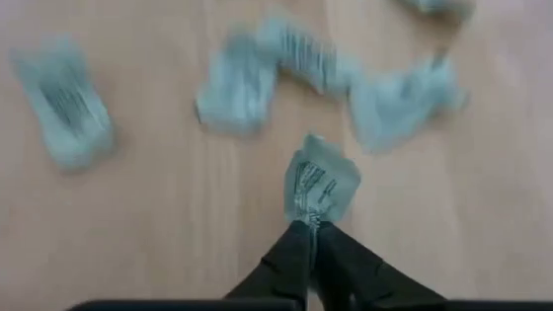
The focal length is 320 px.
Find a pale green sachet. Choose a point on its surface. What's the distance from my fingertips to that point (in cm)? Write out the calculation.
Where the fingertips would meet: at (310, 234), depth ≈ 10.9 cm
Pale green sachet: at (50, 68), depth ≈ 14.2 cm
Forward = object depth - fingertip depth = 14.2 - 10.9 = 3.3 cm
Right of the fingertips ≈ -11.3 cm
Down from the fingertips ≈ -6.9 cm
Straight-line distance = sqrt(forward^2 + right^2 + down^2) = sqrt(3.3^2 + (-11.3)^2 + (-6.9)^2) = 13.6 cm
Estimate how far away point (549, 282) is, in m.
0.131
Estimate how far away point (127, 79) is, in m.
0.152
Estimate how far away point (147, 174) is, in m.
0.132
